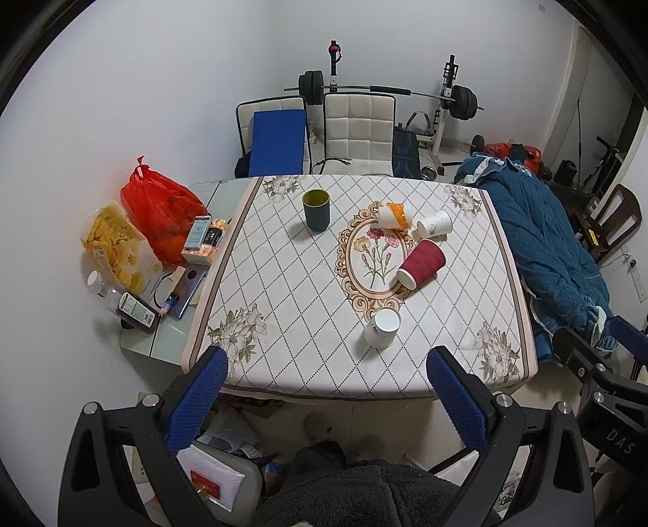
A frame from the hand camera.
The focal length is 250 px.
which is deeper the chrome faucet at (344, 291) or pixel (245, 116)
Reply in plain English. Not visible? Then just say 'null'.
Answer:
null
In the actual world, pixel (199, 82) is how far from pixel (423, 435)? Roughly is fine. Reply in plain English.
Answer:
About 77 inches apart.
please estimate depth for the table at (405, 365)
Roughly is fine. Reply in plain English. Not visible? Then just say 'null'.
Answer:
Close to 20 inches.
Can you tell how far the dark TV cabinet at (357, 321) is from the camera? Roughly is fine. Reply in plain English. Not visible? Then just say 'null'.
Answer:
null
